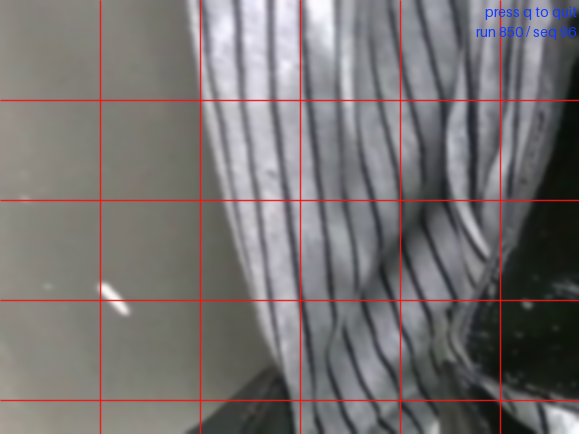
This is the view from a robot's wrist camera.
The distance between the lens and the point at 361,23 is 135mm.
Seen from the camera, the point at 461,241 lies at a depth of 148mm.
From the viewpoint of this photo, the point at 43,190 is 136mm away.
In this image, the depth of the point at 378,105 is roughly 140mm.
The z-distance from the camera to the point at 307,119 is 130mm.
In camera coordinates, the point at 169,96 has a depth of 139mm.
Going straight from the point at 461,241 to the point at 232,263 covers 49mm.
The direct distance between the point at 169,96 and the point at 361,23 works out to 40mm.
